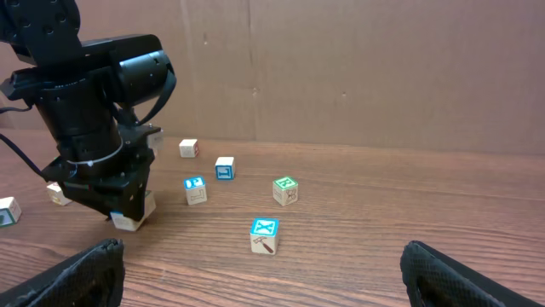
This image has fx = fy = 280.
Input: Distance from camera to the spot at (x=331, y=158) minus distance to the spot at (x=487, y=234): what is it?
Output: 206 millimetres
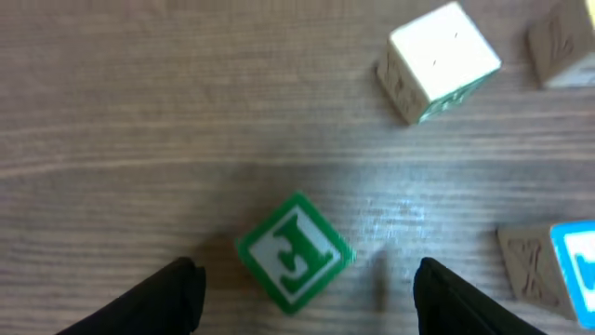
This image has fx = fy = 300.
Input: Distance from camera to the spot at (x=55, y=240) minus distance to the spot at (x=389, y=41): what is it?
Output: 24 millimetres
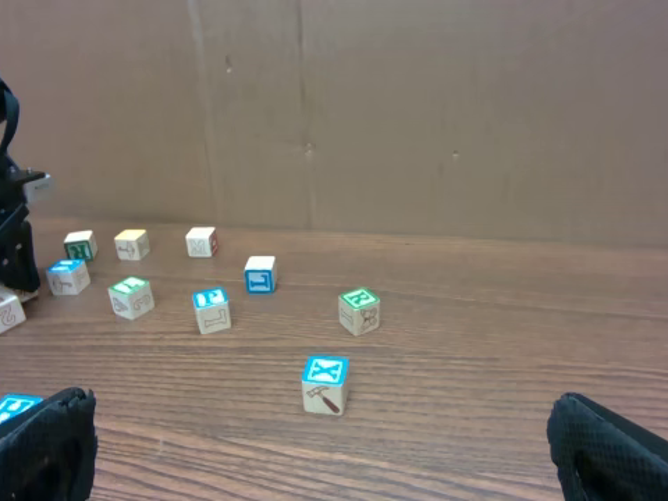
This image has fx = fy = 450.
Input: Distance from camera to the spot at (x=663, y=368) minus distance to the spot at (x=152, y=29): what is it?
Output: -206 millimetres
